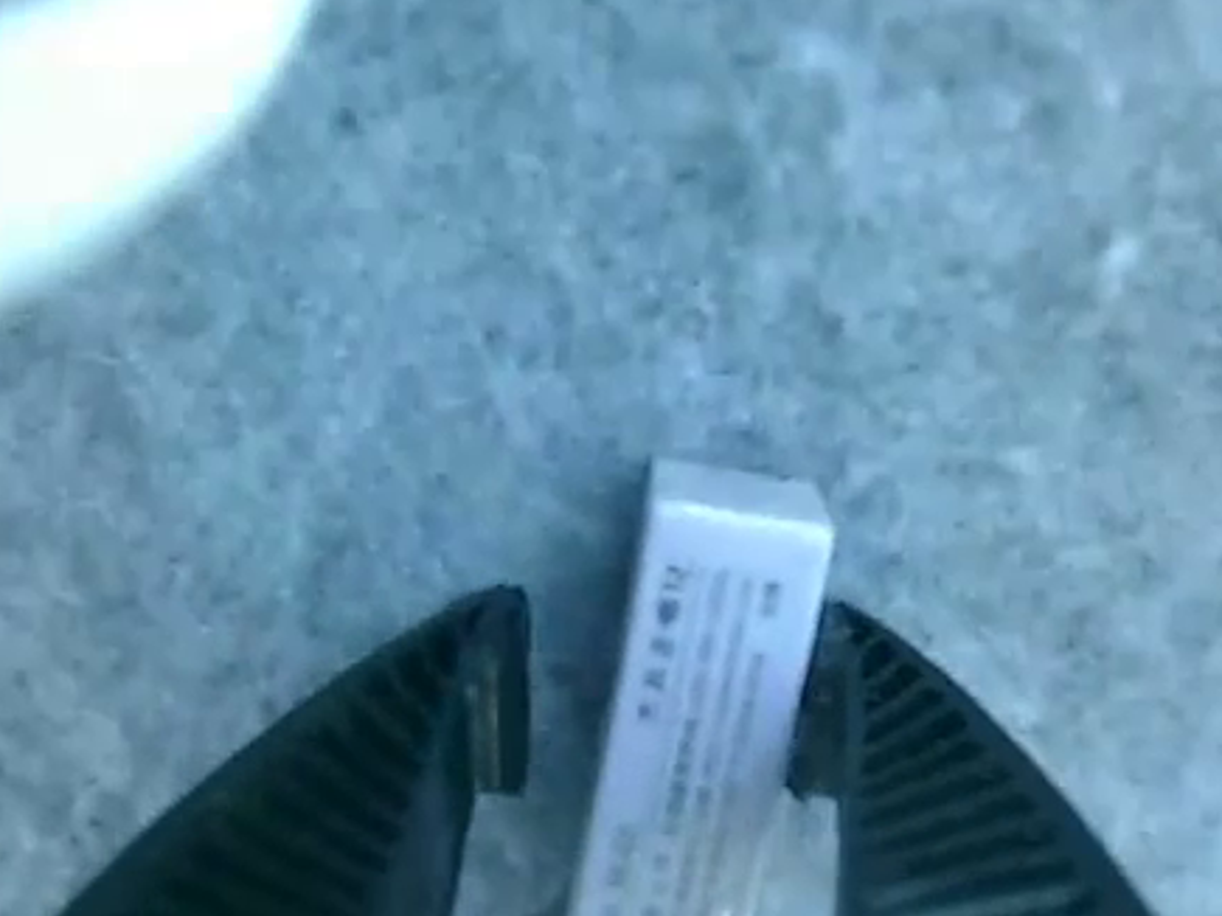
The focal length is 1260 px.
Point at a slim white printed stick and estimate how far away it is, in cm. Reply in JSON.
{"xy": [714, 608], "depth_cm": 10.6}
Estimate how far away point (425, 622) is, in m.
0.113
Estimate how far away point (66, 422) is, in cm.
11.9
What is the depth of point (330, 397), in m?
0.118
